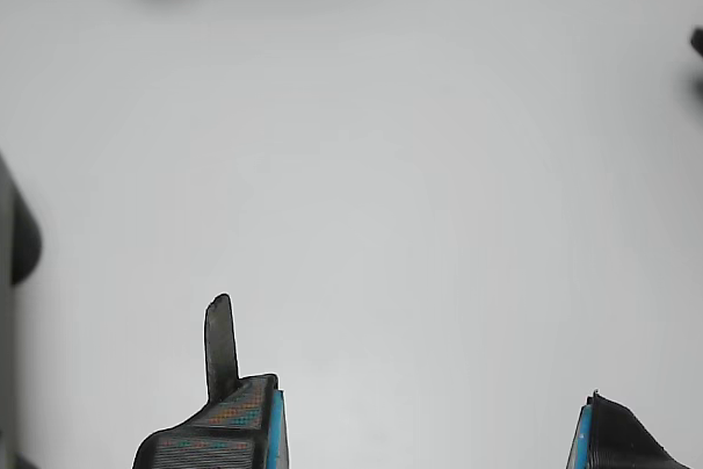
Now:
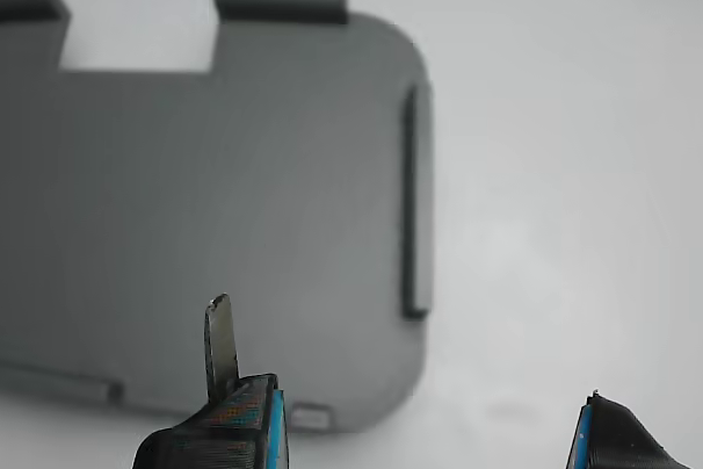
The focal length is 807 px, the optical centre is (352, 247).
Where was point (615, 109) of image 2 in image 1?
[253, 168]
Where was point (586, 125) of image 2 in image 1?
[220, 193]
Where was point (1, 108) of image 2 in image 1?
out of view
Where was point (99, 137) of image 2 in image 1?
out of view
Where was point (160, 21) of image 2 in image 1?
out of view
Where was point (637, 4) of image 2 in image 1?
[277, 55]
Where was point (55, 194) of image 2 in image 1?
out of view
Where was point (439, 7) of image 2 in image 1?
[70, 117]
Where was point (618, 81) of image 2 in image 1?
[256, 139]
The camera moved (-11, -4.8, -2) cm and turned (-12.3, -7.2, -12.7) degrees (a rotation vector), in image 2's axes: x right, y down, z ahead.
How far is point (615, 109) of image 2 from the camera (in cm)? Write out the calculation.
In image 1: (253, 168)
Lens distortion: too large to triangulate
Depth ~ 36.2 cm
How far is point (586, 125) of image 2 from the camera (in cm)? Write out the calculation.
In image 1: (220, 193)
Lens distortion: too large to triangulate
Depth ~ 35.9 cm
